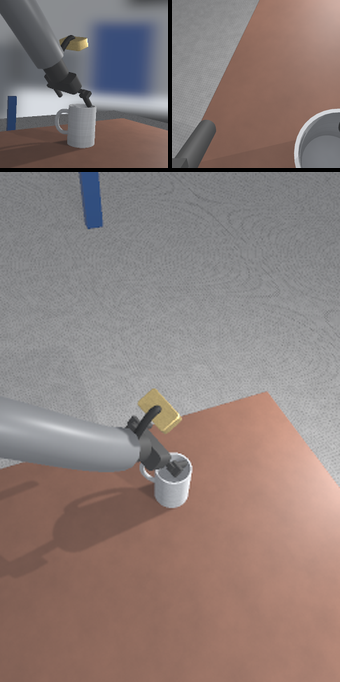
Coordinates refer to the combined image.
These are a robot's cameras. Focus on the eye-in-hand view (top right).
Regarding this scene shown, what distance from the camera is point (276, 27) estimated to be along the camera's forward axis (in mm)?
314

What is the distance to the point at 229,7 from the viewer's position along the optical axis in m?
1.822

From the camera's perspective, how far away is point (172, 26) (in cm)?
189.2

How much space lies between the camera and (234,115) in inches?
10.19

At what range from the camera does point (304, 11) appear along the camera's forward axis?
0.315 m

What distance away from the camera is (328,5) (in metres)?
0.309

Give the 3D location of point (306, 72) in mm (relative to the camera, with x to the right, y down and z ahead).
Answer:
(75, -17, 261)

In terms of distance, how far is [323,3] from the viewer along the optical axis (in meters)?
0.313

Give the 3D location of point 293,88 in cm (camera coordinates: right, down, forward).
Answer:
(5.3, 0.6, 25.5)

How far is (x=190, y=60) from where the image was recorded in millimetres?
1628

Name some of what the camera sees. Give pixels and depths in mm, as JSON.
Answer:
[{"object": "mug", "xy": [331, 142], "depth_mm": 207}]
